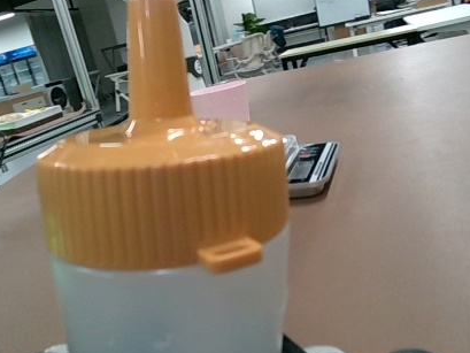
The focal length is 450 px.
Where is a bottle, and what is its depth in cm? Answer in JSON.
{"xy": [166, 206], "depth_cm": 7.4}
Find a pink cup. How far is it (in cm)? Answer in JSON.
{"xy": [224, 100], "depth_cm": 51.4}
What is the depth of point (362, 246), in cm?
35.1
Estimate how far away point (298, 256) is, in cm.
35.8
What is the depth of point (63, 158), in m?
0.08
